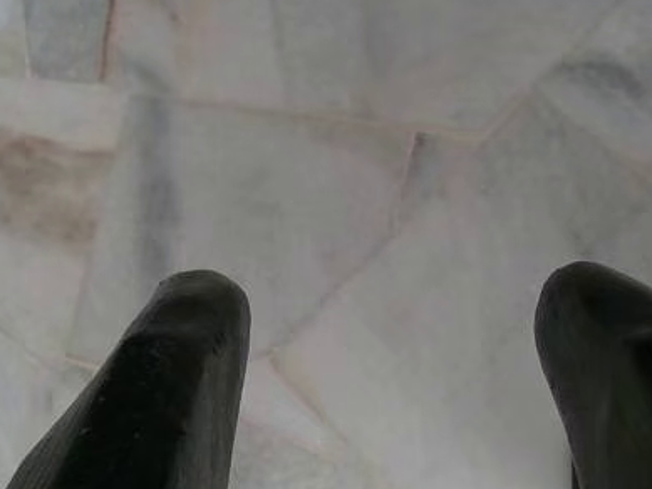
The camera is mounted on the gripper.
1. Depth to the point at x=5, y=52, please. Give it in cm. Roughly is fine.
88 centimeters.
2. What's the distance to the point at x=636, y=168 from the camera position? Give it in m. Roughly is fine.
0.65 meters.
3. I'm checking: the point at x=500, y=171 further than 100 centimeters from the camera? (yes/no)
No.
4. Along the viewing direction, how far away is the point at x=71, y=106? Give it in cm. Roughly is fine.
84 centimeters.
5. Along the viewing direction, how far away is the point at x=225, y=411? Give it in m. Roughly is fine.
0.09 meters.
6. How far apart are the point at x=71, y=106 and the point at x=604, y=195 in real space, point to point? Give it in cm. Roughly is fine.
62 centimeters.
